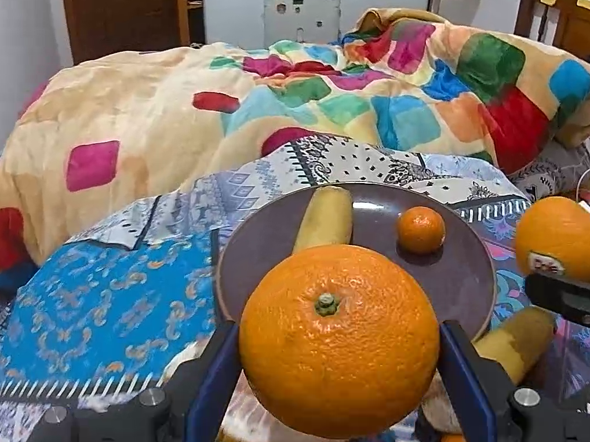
Q1. To bring the small tangerine to the patterned cloth @ (108, 302), should the robot move it toward the left or the right side of the image?
A1. Left

Q2. The patterned cloth @ (108, 302) doesn't move. Which way, right or left, does the brown plate @ (462, 284) need to travel in the image to reach it?
A2. Left

Q3. Is a gripper opening of 1.6 centimetres wide enough to fit around the small tangerine? (yes/no)
A3. No

Q4. If the robot picked up the small tangerine and carried it over to the patterned cloth @ (108, 302), would it move up or down in the image?
A4. Down

